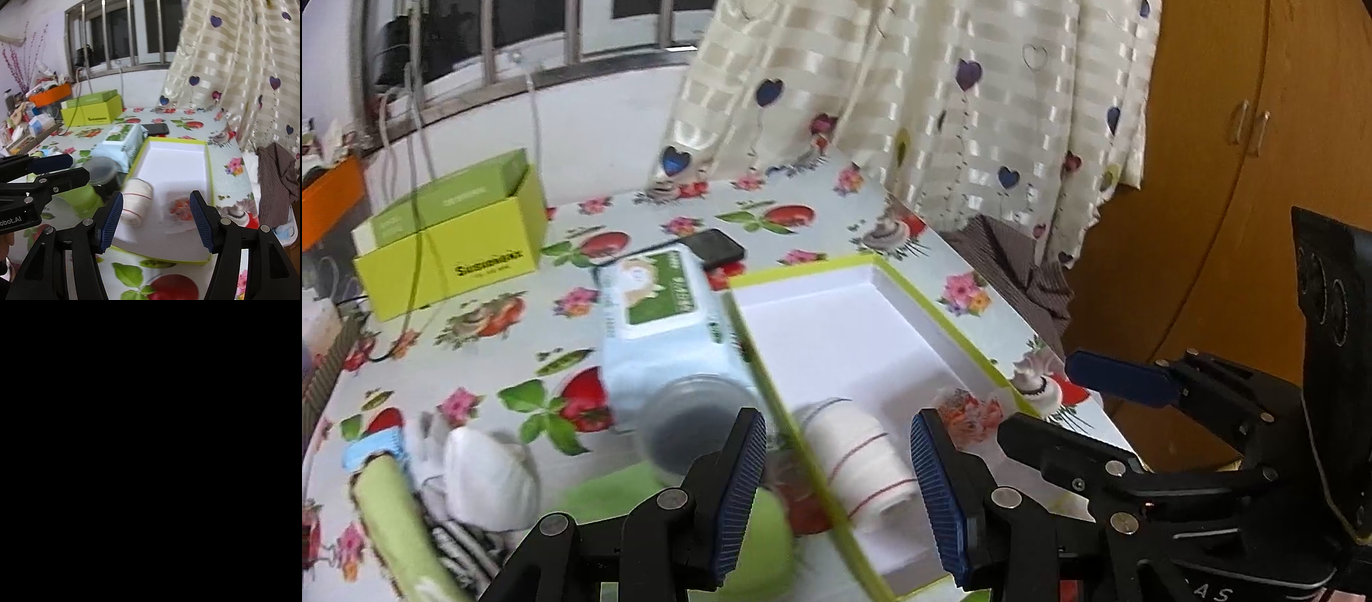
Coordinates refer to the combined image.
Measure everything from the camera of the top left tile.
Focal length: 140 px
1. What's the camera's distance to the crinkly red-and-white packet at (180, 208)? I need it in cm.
21.6
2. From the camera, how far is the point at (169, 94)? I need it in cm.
58.6
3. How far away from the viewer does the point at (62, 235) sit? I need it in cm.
6.2
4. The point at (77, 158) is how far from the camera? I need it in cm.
38.2
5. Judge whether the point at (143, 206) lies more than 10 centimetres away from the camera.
yes
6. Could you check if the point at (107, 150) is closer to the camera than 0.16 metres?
no
